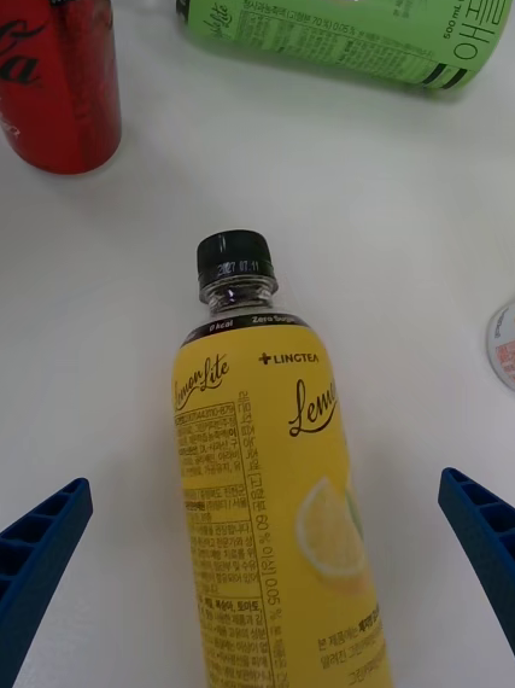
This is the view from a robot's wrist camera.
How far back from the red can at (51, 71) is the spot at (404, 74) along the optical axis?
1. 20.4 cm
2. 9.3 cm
2
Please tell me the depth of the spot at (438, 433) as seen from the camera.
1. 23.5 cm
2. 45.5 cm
1
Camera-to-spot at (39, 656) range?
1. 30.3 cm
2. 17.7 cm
2
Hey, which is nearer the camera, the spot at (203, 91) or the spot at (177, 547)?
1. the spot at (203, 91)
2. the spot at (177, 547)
2
